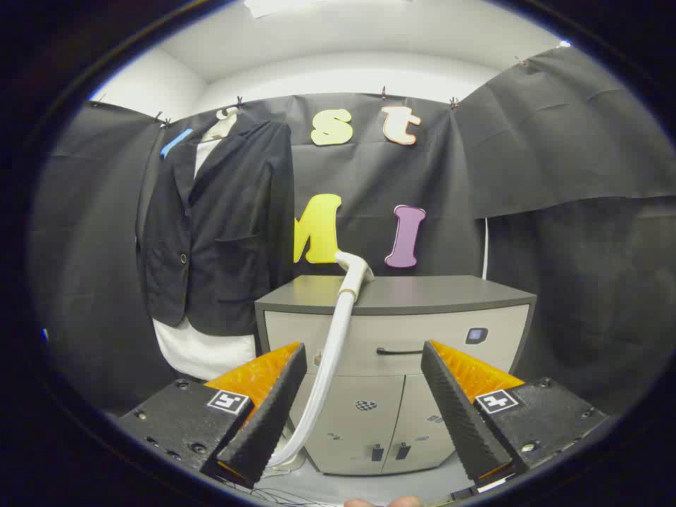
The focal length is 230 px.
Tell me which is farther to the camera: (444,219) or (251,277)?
(444,219)

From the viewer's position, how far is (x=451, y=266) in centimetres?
91.6

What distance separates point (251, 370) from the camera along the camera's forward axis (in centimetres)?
9.8

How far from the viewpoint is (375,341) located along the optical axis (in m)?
0.353

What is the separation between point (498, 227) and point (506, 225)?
5.3cm

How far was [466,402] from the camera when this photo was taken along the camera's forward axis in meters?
0.060

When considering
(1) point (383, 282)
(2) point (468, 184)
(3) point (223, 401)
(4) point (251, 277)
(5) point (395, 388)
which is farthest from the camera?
(2) point (468, 184)

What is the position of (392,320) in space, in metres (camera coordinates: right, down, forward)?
(0.087, 0.127, 0.349)

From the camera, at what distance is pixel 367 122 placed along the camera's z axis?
0.918m

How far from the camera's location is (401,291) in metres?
0.451

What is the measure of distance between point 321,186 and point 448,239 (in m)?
0.610

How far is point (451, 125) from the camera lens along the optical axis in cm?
87.0

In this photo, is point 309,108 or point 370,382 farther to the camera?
point 309,108

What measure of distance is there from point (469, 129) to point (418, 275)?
0.847 meters

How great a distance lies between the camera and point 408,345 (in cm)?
34.8

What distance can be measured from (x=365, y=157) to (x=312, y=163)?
0.237m

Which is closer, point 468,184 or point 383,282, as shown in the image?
point 383,282

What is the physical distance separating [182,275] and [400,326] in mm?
480

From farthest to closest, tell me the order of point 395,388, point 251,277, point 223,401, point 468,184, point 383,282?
point 468,184
point 383,282
point 251,277
point 395,388
point 223,401

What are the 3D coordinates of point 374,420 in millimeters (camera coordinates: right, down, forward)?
(62, 425, 362)

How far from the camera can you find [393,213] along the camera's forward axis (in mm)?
935

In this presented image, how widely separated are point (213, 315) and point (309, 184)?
0.708 meters

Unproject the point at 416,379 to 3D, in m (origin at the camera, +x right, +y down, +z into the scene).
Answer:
(0.141, 0.278, 0.349)
